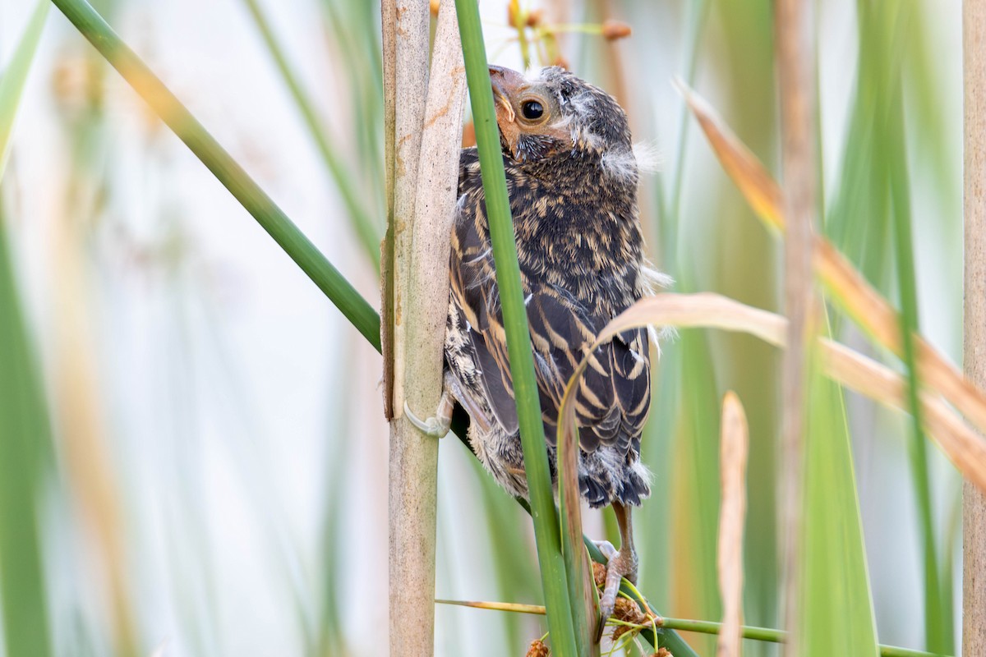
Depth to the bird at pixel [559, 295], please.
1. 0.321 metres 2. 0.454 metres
1. 0.321 metres
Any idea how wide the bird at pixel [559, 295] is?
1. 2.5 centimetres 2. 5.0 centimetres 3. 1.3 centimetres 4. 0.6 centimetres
2. 5.0 centimetres
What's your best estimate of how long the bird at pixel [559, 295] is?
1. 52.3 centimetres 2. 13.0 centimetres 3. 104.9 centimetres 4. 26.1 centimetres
2. 13.0 centimetres
